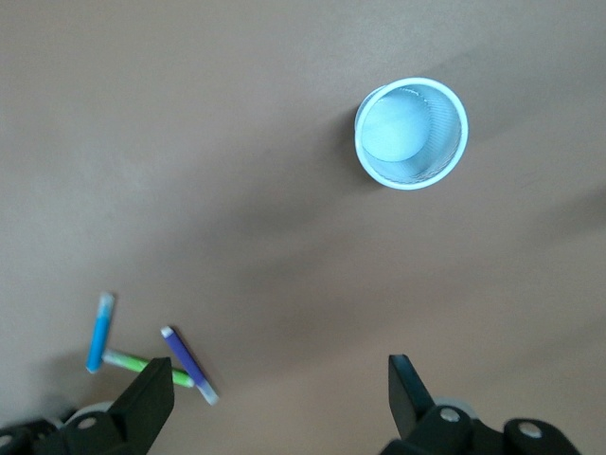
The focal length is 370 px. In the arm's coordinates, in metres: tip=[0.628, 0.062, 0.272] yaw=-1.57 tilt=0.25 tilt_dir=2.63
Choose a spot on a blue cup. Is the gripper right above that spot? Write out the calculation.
Blue cup: pixel (411, 122)
Where the gripper would land: (322, 202)
Gap right in the image ≈ 0.091 m
Gap up in the image ≈ 0.088 m
Image right, in the arm's axes = (cos(yaw), sin(yaw)) = (cos(-1.57), sin(-1.57)) = (0.001, -1.000)
Image up, in the arm's axes = (-sin(yaw), cos(yaw)) = (1.000, 0.001)
Move = gap right × image right + gap up × image up = 0.091 × (0.001, -1.000) + 0.088 × (1.000, 0.001) = (0.088, -0.091) m
Target = tip + move = (0.628, 0.062) + (0.088, -0.091) = (0.716, -0.029) m
Distance to move = √(0.088² + (-0.091)²) = 0.127 m
Lined up (within 0.02 m)? 0.127 ≥ 0.02, so no
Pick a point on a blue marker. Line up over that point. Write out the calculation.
Blue marker: pixel (106, 302)
Where the gripper would land: (322, 202)
Gap right in the image ≈ -0.293 m
Gap up in the image ≈ -0.145 m
Image right, in the arm's axes = (cos(yaw), sin(yaw)) = (cos(-1.57), sin(-1.57)) = (0.001, -1.000)
Image up, in the arm's axes = (-sin(yaw), cos(yaw)) = (1.000, 0.001)
Move = gap right × image right + gap up × image up = -0.293 × (0.001, -1.000) + (-0.145) × (1.000, 0.001) = (-0.145, 0.293) m
Target = tip + move = (0.628, 0.062) + (-0.145, 0.293) = (0.483, 0.355) m
Distance to move = √((-0.145)² + 0.293²) = 0.327 m
Lined up to begin with (within 0.02 m)? 0.327 ≥ 0.02, so no
